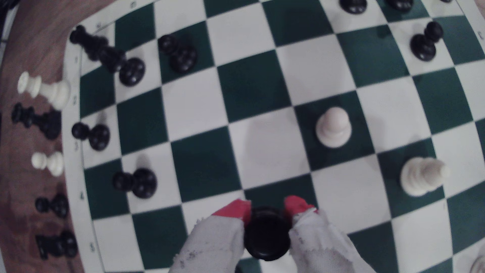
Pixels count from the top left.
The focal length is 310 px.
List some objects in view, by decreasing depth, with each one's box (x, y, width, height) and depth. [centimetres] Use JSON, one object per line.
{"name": "white chess piece", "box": [17, 71, 53, 40], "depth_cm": 19.8}
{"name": "white chess piece", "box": [31, 151, 33, 26], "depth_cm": 19.1}
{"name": "green and white chessboard", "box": [62, 0, 423, 273], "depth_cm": 16.1}
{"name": "white chess piece", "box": [316, 107, 36, 41], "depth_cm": 14.0}
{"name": "white chess piece", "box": [400, 157, 51, 40], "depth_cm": 12.8}

